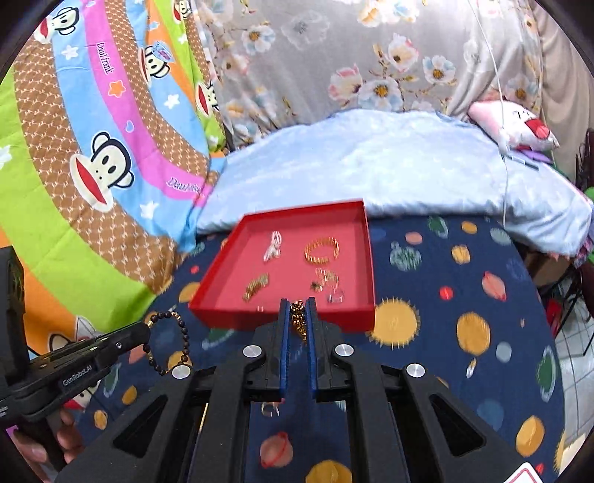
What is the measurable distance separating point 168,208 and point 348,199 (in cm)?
44.5

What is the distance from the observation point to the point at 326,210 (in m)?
0.424

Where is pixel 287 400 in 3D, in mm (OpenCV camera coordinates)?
(-12, 161, 209)

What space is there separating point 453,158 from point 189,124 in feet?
2.922

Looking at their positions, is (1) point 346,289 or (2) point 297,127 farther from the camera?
(2) point 297,127

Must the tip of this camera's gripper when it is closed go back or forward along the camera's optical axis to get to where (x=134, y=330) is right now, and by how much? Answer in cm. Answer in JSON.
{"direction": "forward", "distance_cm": 2.1}

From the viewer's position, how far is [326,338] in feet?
0.284

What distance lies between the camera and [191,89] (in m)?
0.725

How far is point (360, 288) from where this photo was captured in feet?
1.004

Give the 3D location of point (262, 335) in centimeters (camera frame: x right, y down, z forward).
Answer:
(-1.5, 3.6, 9.1)

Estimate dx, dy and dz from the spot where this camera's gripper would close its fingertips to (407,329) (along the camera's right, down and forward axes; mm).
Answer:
(128, 57, 109)

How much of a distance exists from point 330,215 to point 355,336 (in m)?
0.245

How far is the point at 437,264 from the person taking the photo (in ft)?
0.991

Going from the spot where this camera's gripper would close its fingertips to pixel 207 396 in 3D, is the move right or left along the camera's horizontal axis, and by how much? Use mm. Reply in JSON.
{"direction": "left", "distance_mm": 32}

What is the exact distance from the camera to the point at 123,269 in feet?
1.230

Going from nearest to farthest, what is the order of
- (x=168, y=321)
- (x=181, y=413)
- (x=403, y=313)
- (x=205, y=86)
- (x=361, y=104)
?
(x=181, y=413) < (x=403, y=313) < (x=168, y=321) < (x=205, y=86) < (x=361, y=104)

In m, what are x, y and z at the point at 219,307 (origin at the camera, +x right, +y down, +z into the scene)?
(-0.124, 0.089, 0.339)

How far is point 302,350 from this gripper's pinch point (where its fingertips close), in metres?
0.144

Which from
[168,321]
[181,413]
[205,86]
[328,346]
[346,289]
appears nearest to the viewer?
[181,413]

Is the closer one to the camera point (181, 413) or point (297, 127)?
point (181, 413)

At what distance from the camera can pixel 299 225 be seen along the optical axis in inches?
17.85

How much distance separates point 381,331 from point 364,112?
104.9 centimetres

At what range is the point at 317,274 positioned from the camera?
0.347 m

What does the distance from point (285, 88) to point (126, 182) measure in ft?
2.820

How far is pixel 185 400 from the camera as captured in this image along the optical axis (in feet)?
0.173

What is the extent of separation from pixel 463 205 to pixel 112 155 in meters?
0.832

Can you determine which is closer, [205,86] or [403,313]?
[403,313]
